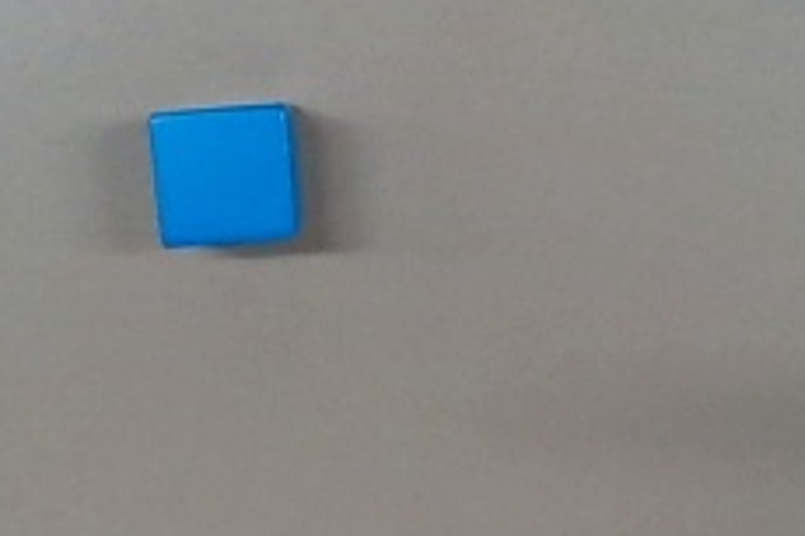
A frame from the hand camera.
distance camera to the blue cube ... 0.492 metres
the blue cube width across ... 0.056 metres
